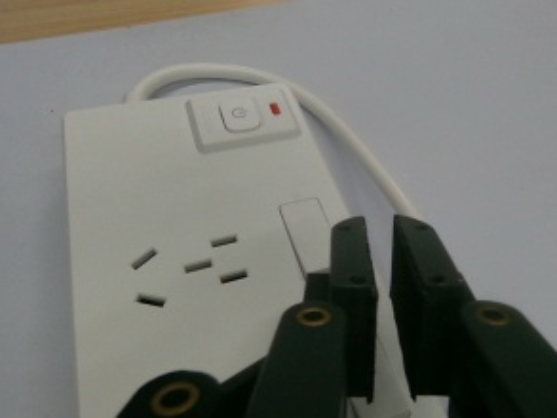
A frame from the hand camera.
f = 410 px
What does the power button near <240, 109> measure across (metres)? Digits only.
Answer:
0.013
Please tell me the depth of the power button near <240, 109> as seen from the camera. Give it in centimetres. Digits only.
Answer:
15.7
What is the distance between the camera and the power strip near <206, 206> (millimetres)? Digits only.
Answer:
134
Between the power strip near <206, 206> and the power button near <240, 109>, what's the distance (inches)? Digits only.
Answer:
1.8
